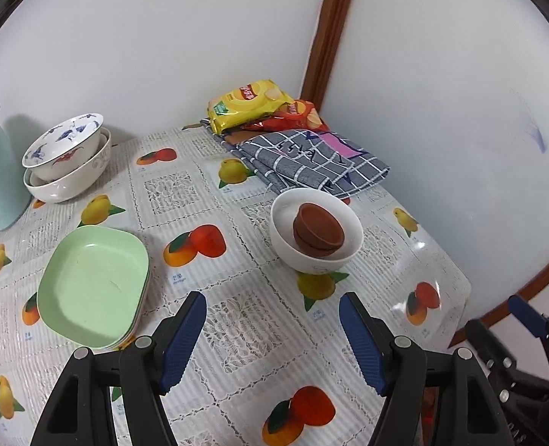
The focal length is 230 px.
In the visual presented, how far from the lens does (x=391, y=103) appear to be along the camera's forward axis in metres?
0.489

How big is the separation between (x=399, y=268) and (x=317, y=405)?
0.241m

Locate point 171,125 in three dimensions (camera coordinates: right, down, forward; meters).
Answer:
(-0.252, -0.242, 0.498)

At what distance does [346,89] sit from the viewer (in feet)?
1.910

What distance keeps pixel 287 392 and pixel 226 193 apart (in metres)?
0.295

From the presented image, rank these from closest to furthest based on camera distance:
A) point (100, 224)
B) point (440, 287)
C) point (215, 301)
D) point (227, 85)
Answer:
point (215, 301), point (100, 224), point (440, 287), point (227, 85)

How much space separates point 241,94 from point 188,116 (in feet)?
0.499

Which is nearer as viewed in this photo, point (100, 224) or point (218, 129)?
point (100, 224)

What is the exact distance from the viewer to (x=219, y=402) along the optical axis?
0.559ft

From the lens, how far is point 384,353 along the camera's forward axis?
0.210 feet

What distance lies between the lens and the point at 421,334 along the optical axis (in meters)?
0.254

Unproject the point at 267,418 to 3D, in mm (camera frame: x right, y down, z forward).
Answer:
(-6, 189, 167)

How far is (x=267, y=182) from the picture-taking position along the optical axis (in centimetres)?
39.1

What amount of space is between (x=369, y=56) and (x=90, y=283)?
2.464 ft

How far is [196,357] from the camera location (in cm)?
19.9

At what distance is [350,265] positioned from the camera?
319 millimetres

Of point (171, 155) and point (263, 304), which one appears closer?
point (263, 304)

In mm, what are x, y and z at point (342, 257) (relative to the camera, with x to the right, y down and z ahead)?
(84, 43, 280)

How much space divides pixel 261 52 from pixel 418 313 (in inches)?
26.33

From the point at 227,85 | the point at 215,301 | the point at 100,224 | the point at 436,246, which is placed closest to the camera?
the point at 215,301

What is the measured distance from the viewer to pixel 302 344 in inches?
9.02

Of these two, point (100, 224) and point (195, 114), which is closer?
point (100, 224)

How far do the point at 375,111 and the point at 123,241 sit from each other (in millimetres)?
634
